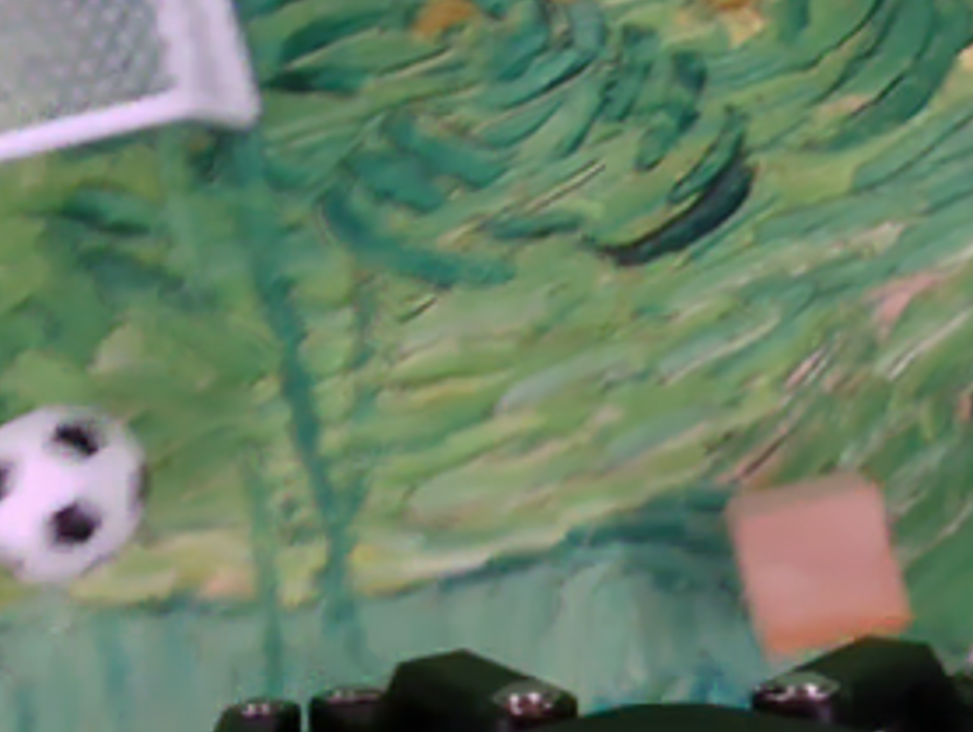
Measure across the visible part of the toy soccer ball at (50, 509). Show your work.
Real size ≈ 3.5 cm
Edges: (50, 411), (50, 583)
Apparent size = 583 - 411 = 172 px
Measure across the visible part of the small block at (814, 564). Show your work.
Real size ≈ 3.1 cm
Edges: (744, 579), (891, 548)
Apparent size = √((891 - 744)² + (579 - 548)²) = 150 px
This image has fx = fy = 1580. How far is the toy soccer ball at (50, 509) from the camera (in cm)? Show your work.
Depth = focal length × real size / apparent size = 1580 × 3.5 / 172 = 32.2 cm
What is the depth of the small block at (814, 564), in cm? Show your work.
Depth = focal length × real size / apparent size = 1580 × 3.1 / 150 = 32.7 cm
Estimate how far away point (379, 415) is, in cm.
35.2
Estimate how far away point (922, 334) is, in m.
0.358
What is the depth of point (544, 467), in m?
0.354
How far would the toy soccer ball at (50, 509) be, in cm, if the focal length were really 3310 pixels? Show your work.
Depth = focal length × real size / apparent size = 3310 × 3.5 / 172 = 67.4 cm
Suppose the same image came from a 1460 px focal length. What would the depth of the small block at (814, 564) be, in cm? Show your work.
Depth = focal length × real size / apparent size = 1460 × 3.1 / 150 = 30.2 cm
